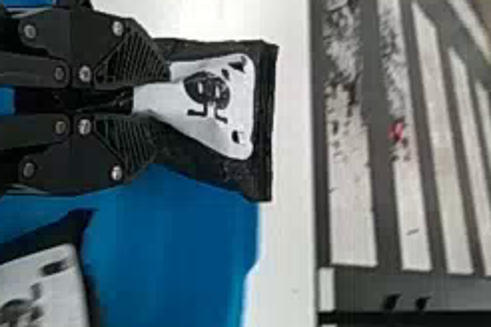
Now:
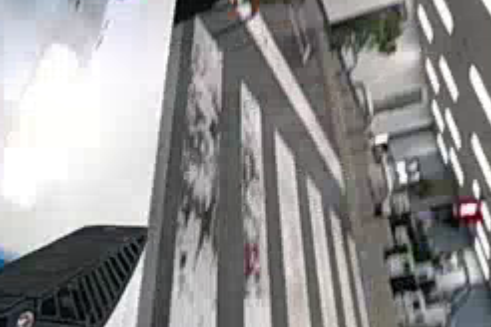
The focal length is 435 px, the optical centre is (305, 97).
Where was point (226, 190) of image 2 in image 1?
[369, 61]
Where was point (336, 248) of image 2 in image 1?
[483, 118]
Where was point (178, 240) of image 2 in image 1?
[328, 110]
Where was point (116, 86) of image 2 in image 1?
out of view
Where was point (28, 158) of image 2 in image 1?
[205, 8]
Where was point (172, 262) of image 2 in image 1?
[325, 129]
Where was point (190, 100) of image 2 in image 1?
out of view
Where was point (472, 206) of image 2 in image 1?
out of view
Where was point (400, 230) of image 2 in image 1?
out of view
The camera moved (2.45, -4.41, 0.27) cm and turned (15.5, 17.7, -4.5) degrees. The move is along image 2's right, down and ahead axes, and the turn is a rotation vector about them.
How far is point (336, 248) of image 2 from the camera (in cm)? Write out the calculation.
Same point in image 1: (483, 118)
Lens distortion: small
Without the rotation = (483, 118) rotated by (-15.5, -17.7, 4.5) degrees = (338, 244)
Shift in y = 244 - 248 = -4 px, too small to triangulate
Depth by eye: about 510.1 cm
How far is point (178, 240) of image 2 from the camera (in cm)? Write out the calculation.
Same point in image 1: (328, 110)
Lens distortion: small
Without the rotation = (328, 110) rotated by (-15.5, -17.7, 4.5) degrees = (182, 231)
Shift in y = 231 - 240 = -9 px, too small to triangulate
Depth by eye: about 196.5 cm
